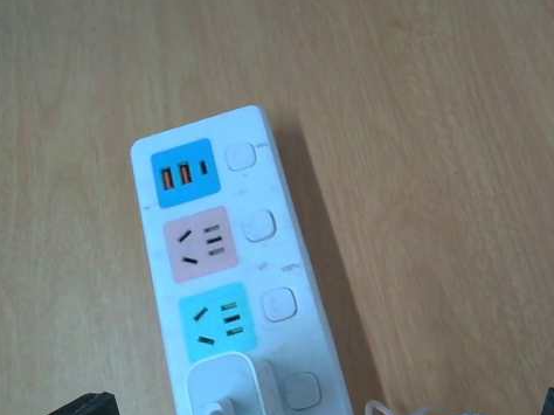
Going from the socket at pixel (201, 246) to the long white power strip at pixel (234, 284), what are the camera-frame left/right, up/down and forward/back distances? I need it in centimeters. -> Right 1.8cm / down 1.9cm / back 0.7cm.
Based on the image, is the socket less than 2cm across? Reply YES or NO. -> NO.
